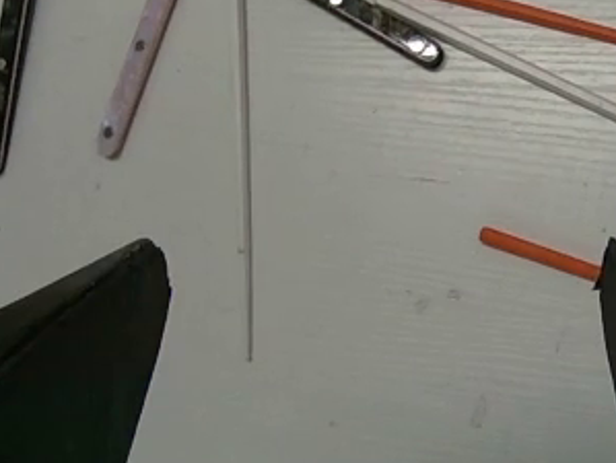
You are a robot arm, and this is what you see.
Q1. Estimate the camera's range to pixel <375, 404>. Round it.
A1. 14 inches

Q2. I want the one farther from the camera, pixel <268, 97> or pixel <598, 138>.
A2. pixel <268, 97>

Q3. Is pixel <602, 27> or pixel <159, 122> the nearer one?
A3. pixel <602, 27>

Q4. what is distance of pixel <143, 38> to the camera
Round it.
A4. 16 inches

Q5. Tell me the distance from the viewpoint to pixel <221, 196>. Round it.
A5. 16 inches

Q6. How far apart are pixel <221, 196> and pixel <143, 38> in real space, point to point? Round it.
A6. 4 inches

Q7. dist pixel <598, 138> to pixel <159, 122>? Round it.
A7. 8 inches

